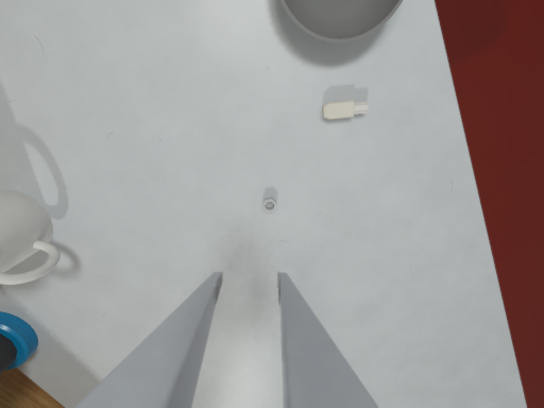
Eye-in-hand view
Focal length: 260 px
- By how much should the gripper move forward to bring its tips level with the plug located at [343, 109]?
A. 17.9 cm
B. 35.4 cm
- A
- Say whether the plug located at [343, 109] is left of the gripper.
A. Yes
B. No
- B
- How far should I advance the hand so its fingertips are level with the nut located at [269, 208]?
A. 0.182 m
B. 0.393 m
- A
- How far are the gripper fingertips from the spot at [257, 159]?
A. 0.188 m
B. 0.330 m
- A
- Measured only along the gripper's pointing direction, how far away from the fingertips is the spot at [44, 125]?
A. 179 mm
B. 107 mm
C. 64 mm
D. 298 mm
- A
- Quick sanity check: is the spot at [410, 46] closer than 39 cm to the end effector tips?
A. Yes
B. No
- A
